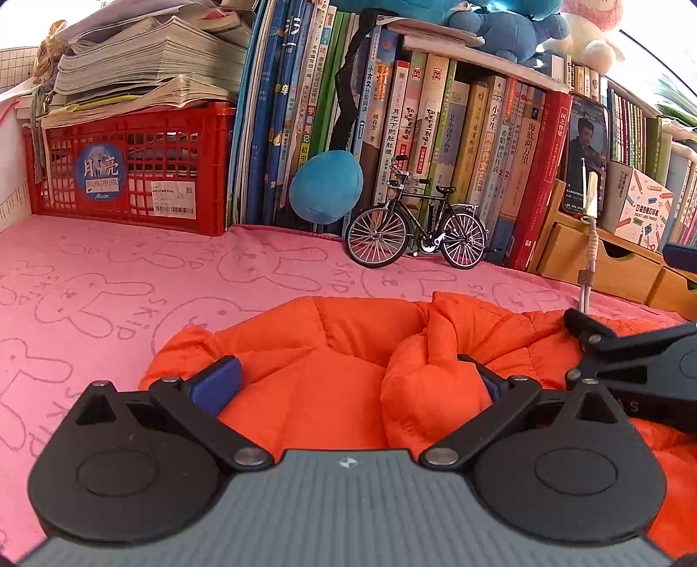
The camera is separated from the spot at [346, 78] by 27 centimetres.
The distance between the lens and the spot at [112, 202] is 32 centimetres.
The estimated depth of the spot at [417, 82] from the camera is 30 centimetres.
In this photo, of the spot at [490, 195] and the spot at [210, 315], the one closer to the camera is the spot at [210, 315].
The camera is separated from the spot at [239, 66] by 31 centimetres.
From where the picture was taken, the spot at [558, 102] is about 26 centimetres away.
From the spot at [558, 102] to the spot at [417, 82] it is 16 centimetres.
